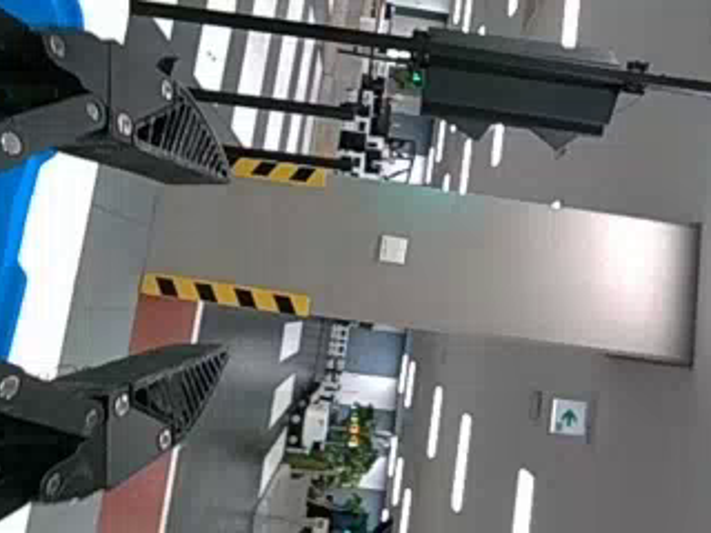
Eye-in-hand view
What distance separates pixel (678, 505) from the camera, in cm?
218.8 cm from the camera.
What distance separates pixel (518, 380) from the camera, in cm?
447.4 cm from the camera.
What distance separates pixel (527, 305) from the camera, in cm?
226.3 cm from the camera.
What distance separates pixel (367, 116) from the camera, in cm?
773.6 cm from the camera.
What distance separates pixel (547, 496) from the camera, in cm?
355.3 cm from the camera.
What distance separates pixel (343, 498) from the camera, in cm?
790.9 cm from the camera.
